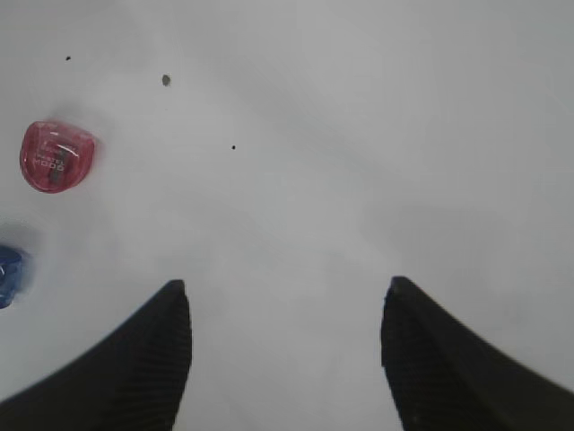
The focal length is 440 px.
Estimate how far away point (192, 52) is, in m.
0.276
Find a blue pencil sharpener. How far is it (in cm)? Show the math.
Location: (11, 259)
Opposite edges: (11, 249), (11, 303)
Apparent size = 303 − 249 = 54 px
Real size ≈ 3.5 cm
Depth = focal length × real size / apparent size = 440 × 3.5 / 54 = 28.5 cm
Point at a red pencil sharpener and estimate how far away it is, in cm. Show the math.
Location: (56, 154)
Opposite edges: (47, 192), (64, 123)
Apparent size = √((64 − 47)² + (192 − 123)²) = 71 px
Real size ≈ 4.3 cm
Depth = focal length × real size / apparent size = 440 × 4.3 / 71 = 26.6 cm
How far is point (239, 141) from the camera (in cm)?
28.8
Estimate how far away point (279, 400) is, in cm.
32.6
